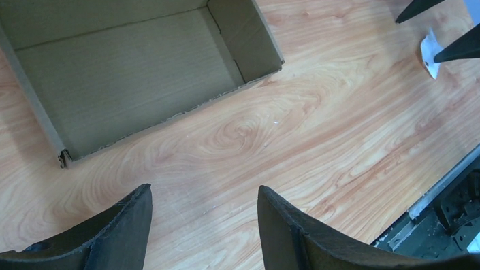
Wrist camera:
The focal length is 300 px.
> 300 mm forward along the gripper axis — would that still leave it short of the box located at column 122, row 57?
no
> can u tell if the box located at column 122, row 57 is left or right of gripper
left
